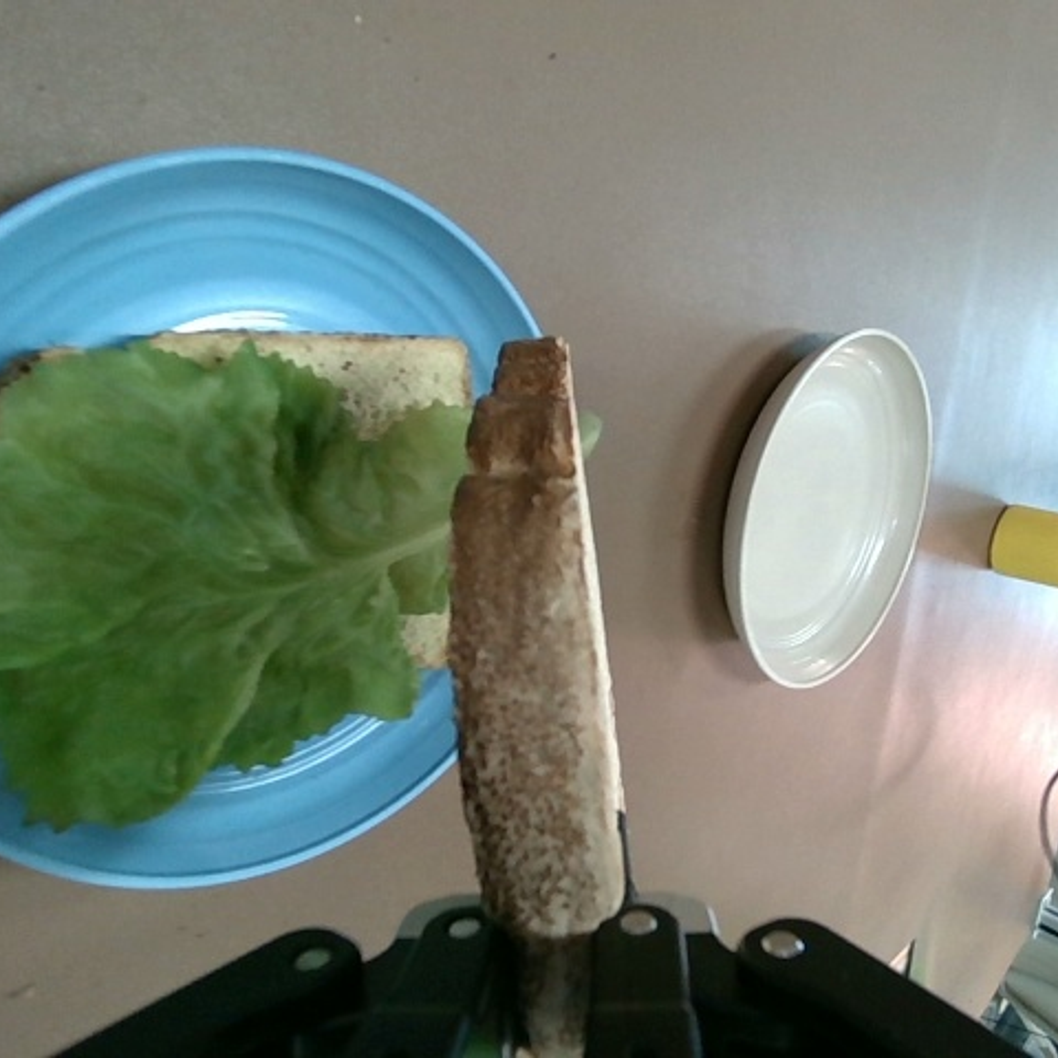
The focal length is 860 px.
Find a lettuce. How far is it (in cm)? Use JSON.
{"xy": [157, 571], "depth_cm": 20.0}
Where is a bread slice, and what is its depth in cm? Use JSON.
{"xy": [333, 366], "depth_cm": 23.5}
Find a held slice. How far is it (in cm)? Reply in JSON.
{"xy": [538, 706], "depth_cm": 10.6}
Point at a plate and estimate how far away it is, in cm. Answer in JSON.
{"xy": [422, 245], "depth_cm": 24.9}
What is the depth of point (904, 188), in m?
0.494
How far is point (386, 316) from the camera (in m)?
0.259
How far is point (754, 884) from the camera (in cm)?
56.0
